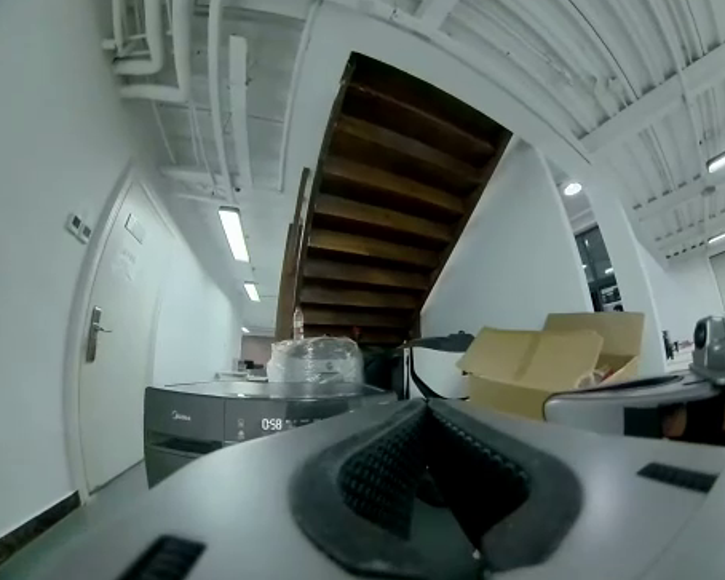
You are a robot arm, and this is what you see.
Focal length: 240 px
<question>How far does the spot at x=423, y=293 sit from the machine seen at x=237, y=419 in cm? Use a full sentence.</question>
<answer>Measured in 3D, the distance from the machine seen at x=237, y=419 to the spot at x=423, y=293 is 209.3 cm.</answer>
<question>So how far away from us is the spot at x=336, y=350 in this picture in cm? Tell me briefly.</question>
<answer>The spot at x=336, y=350 sits 143.2 cm from the camera.</answer>
